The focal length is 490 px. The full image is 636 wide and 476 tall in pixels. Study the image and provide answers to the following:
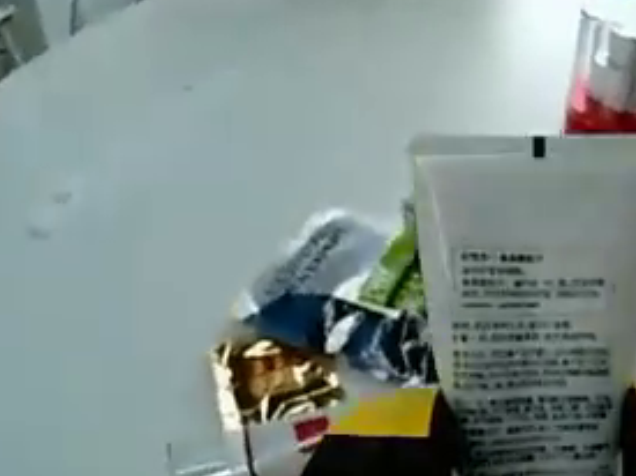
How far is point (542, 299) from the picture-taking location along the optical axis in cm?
10.1

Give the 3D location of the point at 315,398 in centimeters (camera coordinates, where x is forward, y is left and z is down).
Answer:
(23.2, 0.6, 7.7)

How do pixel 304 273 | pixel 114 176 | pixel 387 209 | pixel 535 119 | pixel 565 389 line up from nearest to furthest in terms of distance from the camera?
pixel 565 389 → pixel 304 273 → pixel 387 209 → pixel 535 119 → pixel 114 176

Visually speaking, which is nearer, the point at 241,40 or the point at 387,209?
the point at 387,209

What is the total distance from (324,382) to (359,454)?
0.153 meters

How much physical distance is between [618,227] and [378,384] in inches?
6.25

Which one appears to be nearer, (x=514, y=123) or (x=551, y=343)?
(x=551, y=343)

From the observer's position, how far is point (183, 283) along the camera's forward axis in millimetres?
311

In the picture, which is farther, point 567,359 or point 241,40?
point 241,40

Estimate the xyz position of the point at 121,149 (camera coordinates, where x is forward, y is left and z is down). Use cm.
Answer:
(46.0, 20.4, -7.8)

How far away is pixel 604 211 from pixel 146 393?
24.6 cm

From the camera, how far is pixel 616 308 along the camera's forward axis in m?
0.096

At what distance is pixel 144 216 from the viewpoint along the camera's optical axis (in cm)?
37.2

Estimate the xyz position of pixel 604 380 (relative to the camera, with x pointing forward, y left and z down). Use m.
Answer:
(0.095, -0.062, 0.035)

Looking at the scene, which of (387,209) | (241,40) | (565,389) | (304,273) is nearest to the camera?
(565,389)

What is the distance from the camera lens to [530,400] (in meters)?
0.100

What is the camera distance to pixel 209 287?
0.304 metres

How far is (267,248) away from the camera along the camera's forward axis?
12.58 inches

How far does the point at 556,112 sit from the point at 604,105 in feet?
0.910

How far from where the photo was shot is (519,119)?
15.01 inches

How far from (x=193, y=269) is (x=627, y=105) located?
0.270m

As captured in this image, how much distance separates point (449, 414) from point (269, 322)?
175mm

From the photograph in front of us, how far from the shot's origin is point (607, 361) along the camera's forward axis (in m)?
0.095
